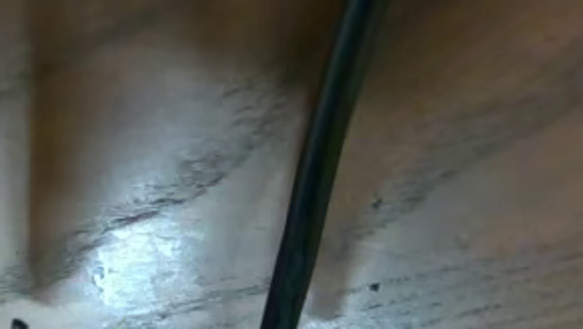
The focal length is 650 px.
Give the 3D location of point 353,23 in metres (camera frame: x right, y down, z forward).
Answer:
(0.007, -0.016, 0.082)

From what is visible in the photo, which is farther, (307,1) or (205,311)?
(205,311)

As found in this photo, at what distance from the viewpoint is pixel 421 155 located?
93 mm

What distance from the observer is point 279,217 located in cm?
9.6

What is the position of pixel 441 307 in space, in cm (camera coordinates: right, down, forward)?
(2.3, 2.3, 10.7)

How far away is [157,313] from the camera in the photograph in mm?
104

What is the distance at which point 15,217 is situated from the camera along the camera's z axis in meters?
0.093

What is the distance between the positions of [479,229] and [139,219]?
49 millimetres

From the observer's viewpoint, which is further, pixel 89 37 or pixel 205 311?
pixel 205 311

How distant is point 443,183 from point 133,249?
46mm

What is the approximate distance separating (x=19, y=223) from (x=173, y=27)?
3.9cm

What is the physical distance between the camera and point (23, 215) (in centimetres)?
9.3

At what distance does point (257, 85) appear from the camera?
0.282ft

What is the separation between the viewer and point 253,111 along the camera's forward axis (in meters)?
0.088

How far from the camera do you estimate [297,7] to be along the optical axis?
0.082 m

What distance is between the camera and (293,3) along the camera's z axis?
81 mm

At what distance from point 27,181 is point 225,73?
0.108ft

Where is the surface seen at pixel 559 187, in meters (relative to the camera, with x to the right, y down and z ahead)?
(0.035, 0.004, 0.097)

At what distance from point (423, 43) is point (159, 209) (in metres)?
0.041

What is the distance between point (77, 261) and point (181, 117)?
1.19 inches
